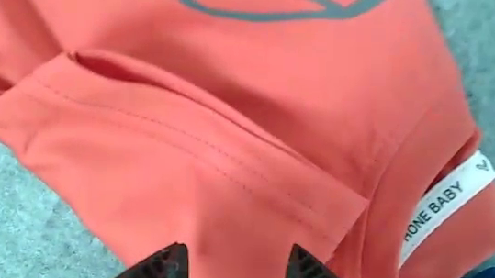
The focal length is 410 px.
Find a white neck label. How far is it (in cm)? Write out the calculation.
Position in the image: (447, 209)
Endpoints: (425, 194), (447, 218)
Size in pixels = √((447 - 425)² + (218 - 194)²) = 33 px
Actual size ≈ 1.2 cm
Distance = focal length · actual size / size in pixels = 410 · 1.2 / 33 = 14.9 cm
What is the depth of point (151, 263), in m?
0.116
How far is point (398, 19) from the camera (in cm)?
13.6
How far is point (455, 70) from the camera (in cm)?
14.3
